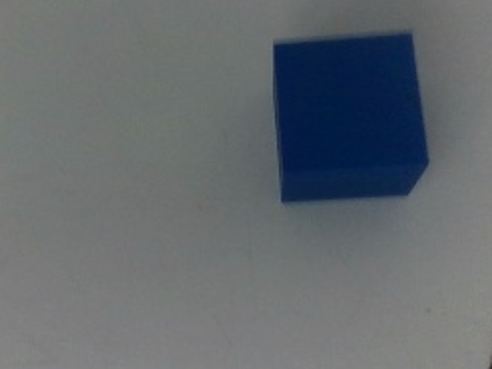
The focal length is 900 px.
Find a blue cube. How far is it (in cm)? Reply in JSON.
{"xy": [349, 100], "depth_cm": 30.7}
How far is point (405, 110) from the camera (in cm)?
30.3
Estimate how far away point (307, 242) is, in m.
0.347
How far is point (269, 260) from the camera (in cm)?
34.7
